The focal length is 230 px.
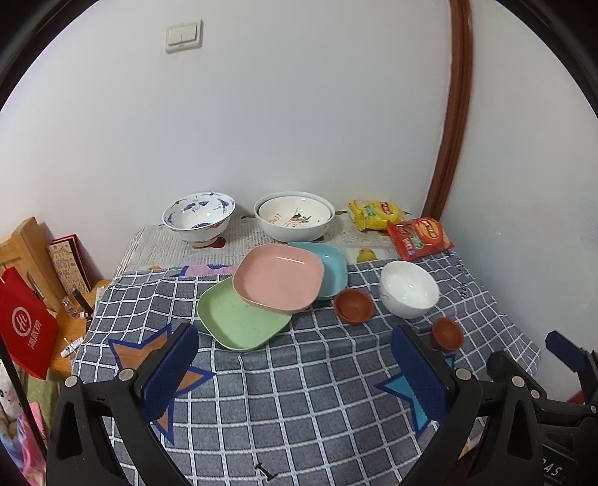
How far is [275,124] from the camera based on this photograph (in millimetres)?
512

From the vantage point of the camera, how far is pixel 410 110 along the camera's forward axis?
1.731ft

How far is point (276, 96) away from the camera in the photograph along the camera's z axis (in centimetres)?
46.4

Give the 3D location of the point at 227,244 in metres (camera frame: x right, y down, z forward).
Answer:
(-0.164, -0.038, 0.538)

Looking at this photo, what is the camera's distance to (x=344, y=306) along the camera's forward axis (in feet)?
1.305

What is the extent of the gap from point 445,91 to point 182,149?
0.836m

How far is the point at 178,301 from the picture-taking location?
387 millimetres

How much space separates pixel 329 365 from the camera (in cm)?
31.9

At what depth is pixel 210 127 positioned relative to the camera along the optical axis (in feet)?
1.572

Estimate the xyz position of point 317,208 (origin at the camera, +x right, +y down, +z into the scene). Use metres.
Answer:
(0.059, -0.140, 0.608)

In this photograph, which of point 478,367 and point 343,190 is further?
point 343,190

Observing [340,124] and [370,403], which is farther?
[340,124]

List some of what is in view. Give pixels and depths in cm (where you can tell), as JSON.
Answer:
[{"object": "blue-patterned bowl", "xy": [199, 218], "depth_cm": 57.2}, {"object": "pink plate", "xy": [279, 277], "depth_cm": 41.1}, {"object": "yellow snack bag", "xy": [376, 213], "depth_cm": 60.3}, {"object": "grey checked tablecloth", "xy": [299, 393], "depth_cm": 28.5}, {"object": "red paper bag", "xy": [24, 333]}, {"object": "large white bowl", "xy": [294, 221]}]

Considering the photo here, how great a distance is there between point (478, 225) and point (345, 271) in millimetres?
522

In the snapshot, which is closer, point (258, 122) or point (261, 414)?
point (261, 414)

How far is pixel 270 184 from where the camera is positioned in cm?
61.3

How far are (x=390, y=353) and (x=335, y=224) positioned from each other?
0.392m

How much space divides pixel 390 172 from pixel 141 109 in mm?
753
